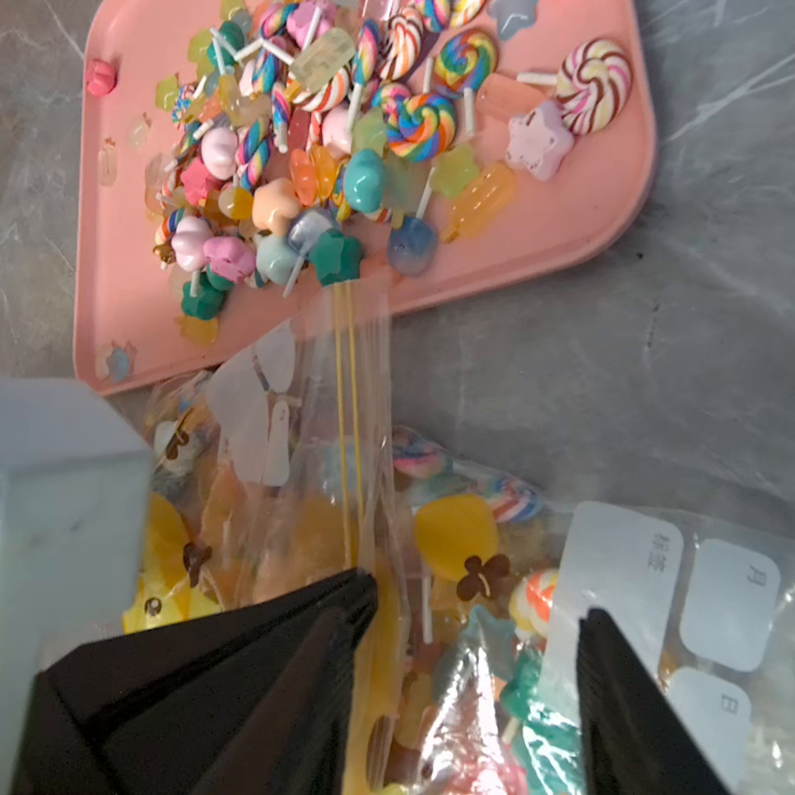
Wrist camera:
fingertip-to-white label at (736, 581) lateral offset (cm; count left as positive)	-7
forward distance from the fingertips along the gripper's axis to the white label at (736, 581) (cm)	4
